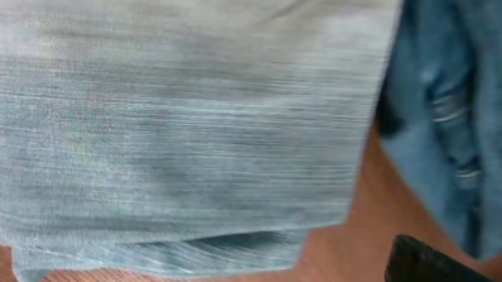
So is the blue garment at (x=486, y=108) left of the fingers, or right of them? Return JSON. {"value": "right"}
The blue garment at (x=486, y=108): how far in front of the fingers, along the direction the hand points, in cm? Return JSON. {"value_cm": 11.0}
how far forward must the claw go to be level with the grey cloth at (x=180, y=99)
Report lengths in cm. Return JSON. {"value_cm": 7.8}
